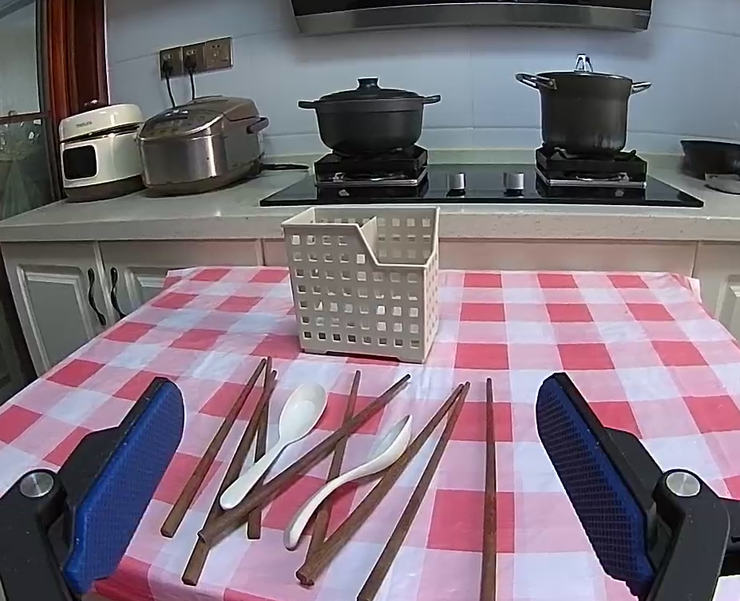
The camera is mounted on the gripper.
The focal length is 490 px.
Query: Between the spot at pixel <104, 67> and the white perforated plastic basket @ <361, 293>, which is nearer the lens? Tell me briefly.
Result: The white perforated plastic basket @ <361, 293> is closer.
Query: How far is the spot at pixel <212, 21> from me, looking through this camera? Tell me briefly.
Result: The depth is 123.8 centimeters.
Query: Is it the red checked tablecloth @ <636, 364> or the spot at pixel <678, 424> that's closer to the camera? Tell me briefly.
Result: The spot at pixel <678, 424> is closer.
Query: Does the spot at pixel <436, 122> lie beyond 60 centimeters of the camera?
Result: yes
Query: Quick check: how far is the red checked tablecloth @ <636, 364> from the white perforated plastic basket @ <361, 293>? Tell me briefly.
Result: Just about 30.0 centimeters.
